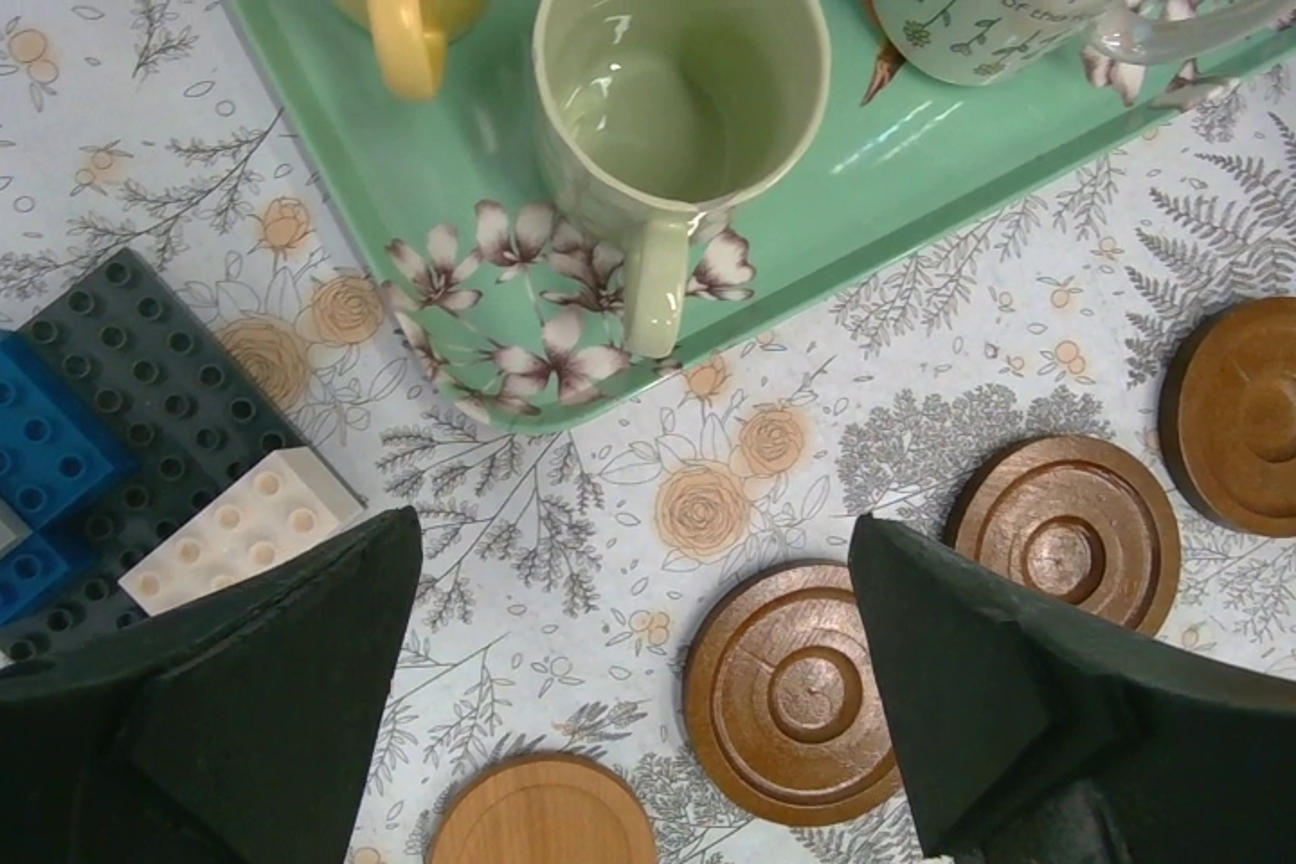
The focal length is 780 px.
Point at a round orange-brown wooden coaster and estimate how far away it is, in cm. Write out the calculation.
Location: (1269, 418)
Edges: (1273, 299), (1273, 535)
Size in the image = 535 - 299 = 236 px
Real size: about 10.7 cm
Depth = focal length * real size / size in the image = 780 * 10.7 / 236 = 35.4 cm
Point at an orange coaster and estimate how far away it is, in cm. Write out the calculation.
Location: (549, 810)
Edges: (450, 809), (641, 809)
Size in the image = 641 - 450 = 191 px
Real size: about 7.5 cm
Depth = focal length * real size / size in the image = 780 * 7.5 / 191 = 30.6 cm
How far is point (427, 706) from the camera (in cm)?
30.5
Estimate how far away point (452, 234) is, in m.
0.298
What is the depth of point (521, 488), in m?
0.308
